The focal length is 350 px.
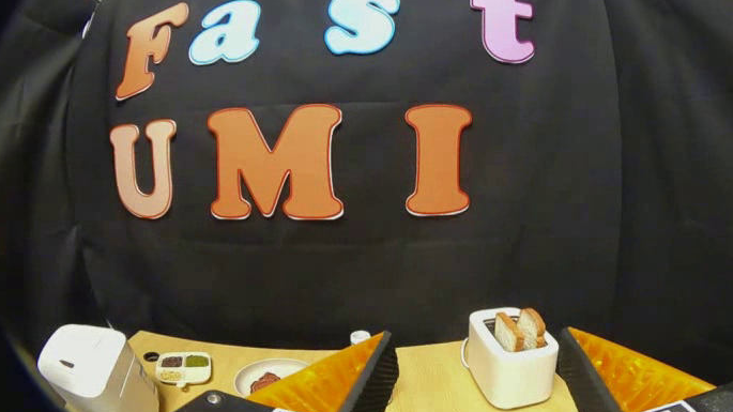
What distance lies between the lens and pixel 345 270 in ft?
2.833

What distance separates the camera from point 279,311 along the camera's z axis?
90.5 centimetres

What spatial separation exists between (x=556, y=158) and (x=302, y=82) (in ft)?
2.249

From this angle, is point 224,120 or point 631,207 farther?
point 224,120

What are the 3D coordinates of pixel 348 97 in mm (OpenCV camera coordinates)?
(-56, -293, 803)

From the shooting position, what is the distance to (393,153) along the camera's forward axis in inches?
31.81

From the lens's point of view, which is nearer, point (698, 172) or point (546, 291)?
point (698, 172)

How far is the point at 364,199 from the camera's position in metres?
0.831

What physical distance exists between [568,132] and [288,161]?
71.9 centimetres

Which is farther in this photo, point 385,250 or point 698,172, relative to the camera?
point 385,250

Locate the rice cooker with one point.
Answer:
(94, 377)

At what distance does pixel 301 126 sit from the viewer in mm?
823

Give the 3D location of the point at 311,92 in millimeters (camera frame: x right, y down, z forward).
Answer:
(-151, -312, 813)

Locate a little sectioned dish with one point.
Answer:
[183,370]

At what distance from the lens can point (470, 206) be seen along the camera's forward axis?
802 mm

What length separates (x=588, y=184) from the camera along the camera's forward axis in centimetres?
73.7

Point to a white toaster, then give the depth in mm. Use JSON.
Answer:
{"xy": [513, 360], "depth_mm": 453}

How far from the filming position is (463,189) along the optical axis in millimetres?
799

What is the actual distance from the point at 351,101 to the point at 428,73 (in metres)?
0.205

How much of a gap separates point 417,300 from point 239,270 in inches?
19.54
